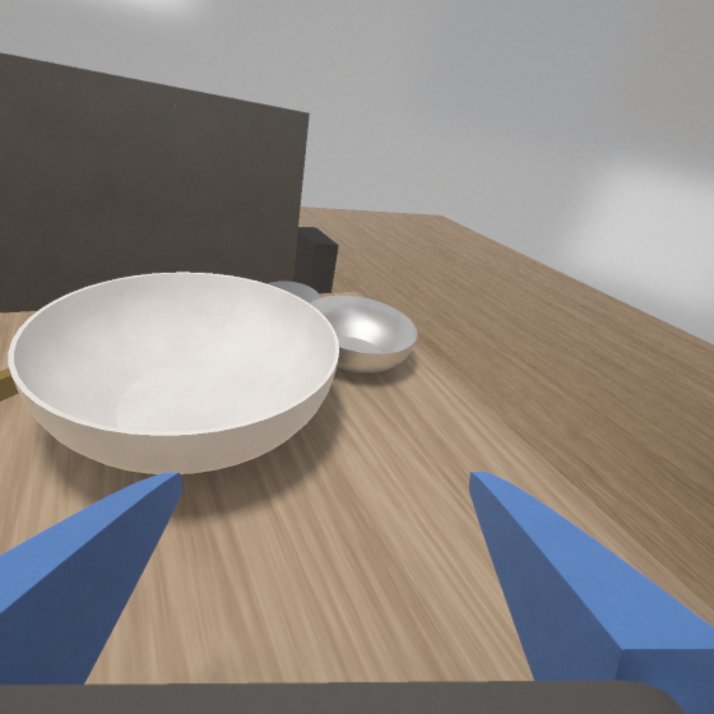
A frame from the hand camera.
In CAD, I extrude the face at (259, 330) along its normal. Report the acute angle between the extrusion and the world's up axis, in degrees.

53

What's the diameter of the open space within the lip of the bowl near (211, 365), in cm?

22.8

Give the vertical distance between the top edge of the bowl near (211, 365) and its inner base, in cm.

7.7

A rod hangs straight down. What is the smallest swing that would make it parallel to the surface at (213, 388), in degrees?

90

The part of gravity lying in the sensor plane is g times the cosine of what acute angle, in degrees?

33

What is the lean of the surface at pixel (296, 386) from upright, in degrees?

50

